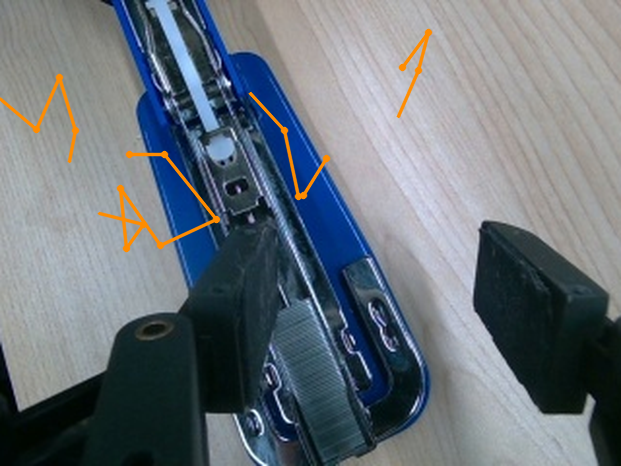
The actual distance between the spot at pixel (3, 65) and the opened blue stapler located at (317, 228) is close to 138 mm.
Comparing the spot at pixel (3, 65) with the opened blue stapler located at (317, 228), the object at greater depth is the spot at pixel (3, 65).
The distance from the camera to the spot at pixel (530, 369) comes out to 73 mm.
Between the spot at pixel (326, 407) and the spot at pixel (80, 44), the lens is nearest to the spot at pixel (326, 407).
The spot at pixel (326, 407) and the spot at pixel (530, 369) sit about 51 mm from each other.
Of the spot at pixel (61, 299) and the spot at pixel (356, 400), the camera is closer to the spot at pixel (356, 400).
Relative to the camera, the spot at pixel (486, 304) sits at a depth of 91 mm.
